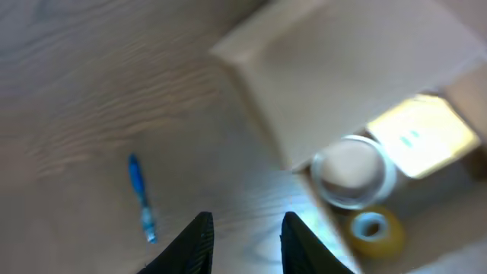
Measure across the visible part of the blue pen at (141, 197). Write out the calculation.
Actual span ≈ 14.0 cm
Opposite edges: (131, 155), (152, 243)
Apparent span = √((152 − 131)² + (243 − 155)²) = 90 px
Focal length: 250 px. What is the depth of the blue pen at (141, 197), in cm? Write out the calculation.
Distance = focal length × actual span / apparent span = 250 × 14.0 / 90 = 38.9 cm
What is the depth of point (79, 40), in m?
0.387
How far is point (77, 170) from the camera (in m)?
0.405
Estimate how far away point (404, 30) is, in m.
0.221
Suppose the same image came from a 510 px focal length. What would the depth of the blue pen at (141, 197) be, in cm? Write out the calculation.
Distance = focal length × actual span / apparent span = 510 × 14.0 / 90 = 79.3 cm
